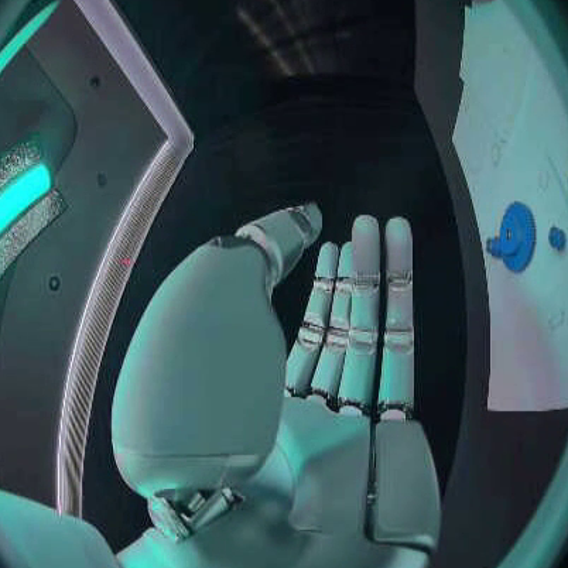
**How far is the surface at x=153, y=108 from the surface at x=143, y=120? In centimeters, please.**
17.7 centimeters

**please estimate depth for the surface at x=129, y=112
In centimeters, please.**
104.5 centimeters

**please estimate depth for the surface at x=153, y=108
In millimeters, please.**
1261 millimeters

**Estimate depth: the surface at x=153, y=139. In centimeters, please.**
133.0 centimeters

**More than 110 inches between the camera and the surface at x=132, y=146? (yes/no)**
no

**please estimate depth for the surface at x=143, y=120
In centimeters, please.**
119.6 centimeters

